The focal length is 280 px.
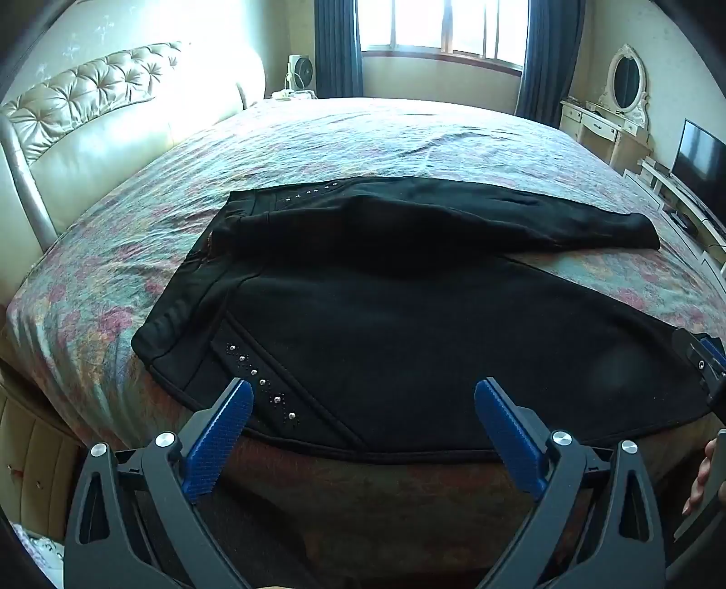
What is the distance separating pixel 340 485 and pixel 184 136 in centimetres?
128.4

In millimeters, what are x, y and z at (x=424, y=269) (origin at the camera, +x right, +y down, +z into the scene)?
(63, -37, 281)

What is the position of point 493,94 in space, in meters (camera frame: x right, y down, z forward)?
(1.408, -2.279, 2.105)

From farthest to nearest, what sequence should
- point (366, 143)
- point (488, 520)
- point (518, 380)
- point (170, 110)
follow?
point (170, 110) → point (366, 143) → point (518, 380) → point (488, 520)

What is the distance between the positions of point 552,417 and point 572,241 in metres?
0.286

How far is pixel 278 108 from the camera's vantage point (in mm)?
1106

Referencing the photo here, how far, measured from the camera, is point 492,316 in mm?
239

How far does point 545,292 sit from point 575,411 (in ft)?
0.453

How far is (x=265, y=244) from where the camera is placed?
299 mm

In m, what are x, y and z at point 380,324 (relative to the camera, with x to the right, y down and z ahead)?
(0.015, 0.016, 0.231)

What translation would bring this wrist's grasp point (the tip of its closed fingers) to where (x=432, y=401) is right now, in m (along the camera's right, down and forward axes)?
(0.049, 0.034, 0.055)

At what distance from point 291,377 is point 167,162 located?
911 millimetres

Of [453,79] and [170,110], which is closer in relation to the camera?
[170,110]

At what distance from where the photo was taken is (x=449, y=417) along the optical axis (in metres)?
0.177

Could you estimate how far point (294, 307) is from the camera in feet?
0.786

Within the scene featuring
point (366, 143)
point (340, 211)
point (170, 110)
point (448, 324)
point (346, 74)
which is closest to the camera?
point (448, 324)

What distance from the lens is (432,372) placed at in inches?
7.95

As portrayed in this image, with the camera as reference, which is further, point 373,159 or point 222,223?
point 373,159

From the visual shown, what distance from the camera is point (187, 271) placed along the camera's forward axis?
0.289 meters

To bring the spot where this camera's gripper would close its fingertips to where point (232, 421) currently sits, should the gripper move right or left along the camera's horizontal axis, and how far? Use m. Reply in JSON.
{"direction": "left", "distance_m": 0.048}

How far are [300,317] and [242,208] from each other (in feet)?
0.804

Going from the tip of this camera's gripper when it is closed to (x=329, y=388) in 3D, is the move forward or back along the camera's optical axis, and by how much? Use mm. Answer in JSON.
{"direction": "forward", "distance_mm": 61}

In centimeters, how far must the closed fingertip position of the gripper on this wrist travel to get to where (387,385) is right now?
6.9

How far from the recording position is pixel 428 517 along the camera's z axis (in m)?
0.139

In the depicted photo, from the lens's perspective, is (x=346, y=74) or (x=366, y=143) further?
(x=346, y=74)

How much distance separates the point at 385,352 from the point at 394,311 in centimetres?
4.4

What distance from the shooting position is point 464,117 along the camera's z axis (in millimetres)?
922
